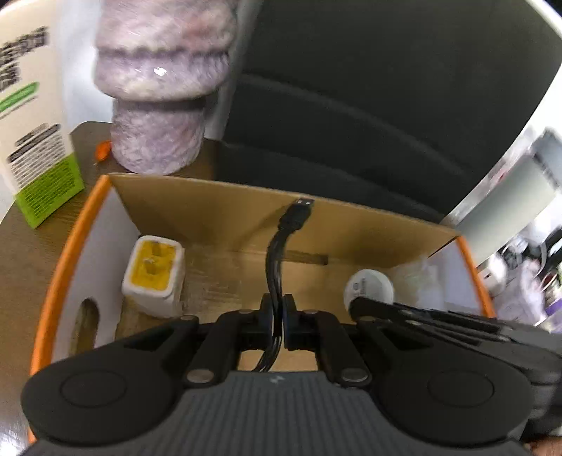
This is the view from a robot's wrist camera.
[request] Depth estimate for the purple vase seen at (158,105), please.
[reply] 18.7cm
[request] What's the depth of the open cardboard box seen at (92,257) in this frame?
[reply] 12.9cm
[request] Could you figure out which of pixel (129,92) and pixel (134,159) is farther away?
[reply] pixel (134,159)
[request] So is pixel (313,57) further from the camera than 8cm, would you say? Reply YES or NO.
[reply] YES
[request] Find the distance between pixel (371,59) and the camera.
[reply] 15.2cm
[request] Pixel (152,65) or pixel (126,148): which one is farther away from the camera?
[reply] pixel (126,148)
